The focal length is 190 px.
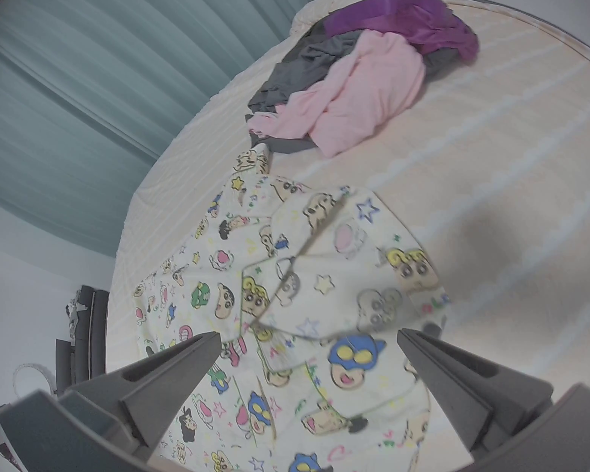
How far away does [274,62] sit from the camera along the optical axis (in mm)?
603

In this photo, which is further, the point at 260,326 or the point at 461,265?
the point at 260,326

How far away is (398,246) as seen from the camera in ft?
0.530

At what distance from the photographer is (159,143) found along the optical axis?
4.052 feet

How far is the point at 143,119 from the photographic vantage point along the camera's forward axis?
1.053 meters

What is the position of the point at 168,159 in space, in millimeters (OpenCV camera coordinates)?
(-658, -393, 874)

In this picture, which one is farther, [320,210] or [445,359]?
[320,210]

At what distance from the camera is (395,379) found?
11.8cm

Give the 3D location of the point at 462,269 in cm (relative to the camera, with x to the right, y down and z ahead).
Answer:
(14.3, 2.8, 13.2)

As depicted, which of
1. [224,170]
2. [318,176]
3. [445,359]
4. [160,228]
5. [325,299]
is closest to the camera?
[445,359]

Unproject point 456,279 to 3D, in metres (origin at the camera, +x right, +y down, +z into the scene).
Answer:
(0.137, 0.037, 0.133)

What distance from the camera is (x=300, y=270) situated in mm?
216

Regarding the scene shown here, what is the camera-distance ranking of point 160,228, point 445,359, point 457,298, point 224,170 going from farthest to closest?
point 160,228 → point 224,170 → point 457,298 → point 445,359

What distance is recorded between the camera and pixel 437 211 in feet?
0.527

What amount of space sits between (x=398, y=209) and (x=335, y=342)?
142 mm

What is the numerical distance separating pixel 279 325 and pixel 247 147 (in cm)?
36.0

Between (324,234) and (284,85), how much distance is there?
0.894 feet

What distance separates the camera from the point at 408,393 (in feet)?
0.373

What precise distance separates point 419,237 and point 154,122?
1.682m

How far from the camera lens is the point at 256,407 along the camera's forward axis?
0.181 m

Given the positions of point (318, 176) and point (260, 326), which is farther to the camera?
point (318, 176)

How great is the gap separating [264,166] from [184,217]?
0.277m

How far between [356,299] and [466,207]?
139mm
